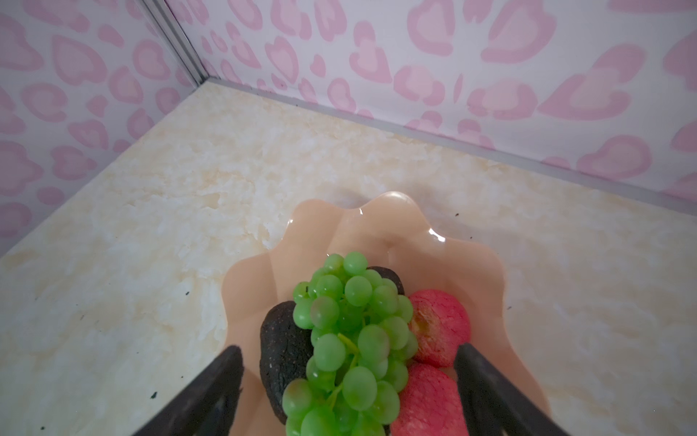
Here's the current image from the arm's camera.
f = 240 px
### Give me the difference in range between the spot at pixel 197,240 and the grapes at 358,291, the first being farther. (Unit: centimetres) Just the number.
17.6

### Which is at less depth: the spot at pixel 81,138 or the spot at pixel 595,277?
spot at pixel 595,277

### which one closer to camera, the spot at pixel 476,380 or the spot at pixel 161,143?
spot at pixel 476,380

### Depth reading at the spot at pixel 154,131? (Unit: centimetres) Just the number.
48.8

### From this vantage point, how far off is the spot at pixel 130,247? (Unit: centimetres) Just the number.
35.2

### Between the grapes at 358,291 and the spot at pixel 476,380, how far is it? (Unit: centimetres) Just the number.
9.1

